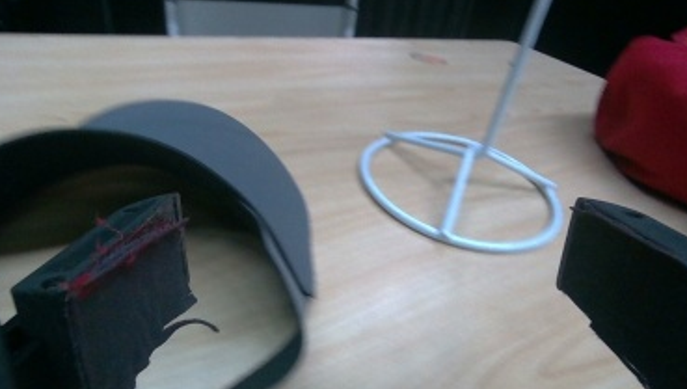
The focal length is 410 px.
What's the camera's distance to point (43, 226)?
195 millimeters
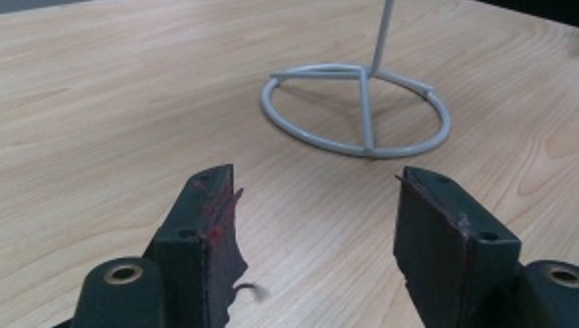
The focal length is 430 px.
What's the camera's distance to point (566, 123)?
338 millimeters
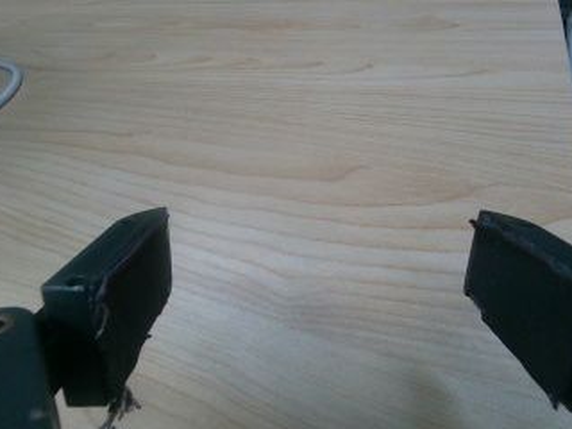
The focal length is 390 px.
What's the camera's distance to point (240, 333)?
133 millimeters
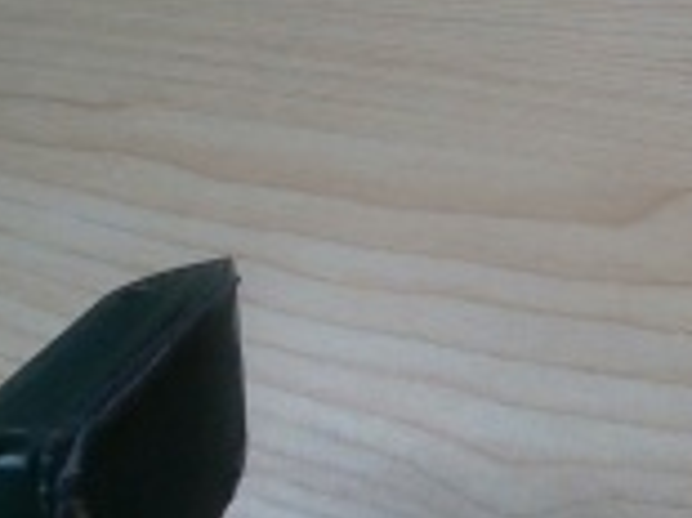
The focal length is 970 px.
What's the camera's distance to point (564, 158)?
192 millimeters
